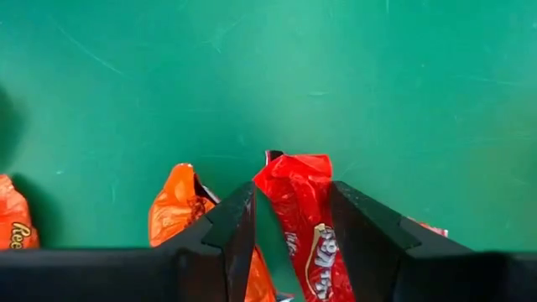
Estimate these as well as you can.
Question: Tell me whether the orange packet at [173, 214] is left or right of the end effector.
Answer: left

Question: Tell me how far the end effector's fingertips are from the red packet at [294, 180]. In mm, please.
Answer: ~7 mm

